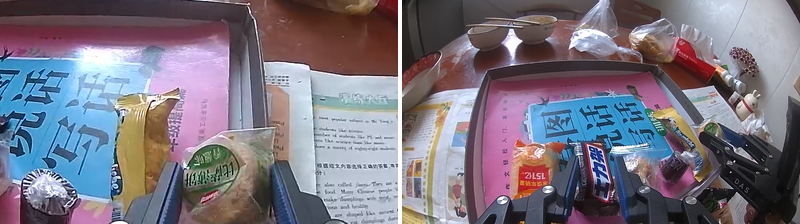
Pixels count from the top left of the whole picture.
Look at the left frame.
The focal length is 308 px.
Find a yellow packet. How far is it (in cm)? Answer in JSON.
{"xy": [144, 135], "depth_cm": 13.9}
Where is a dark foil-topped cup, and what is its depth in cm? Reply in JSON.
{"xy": [47, 203], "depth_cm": 10.6}
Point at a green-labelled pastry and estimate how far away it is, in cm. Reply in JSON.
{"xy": [228, 183], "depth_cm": 10.9}
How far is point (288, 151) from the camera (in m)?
0.19
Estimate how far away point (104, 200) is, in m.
0.14
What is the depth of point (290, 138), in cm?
19.7
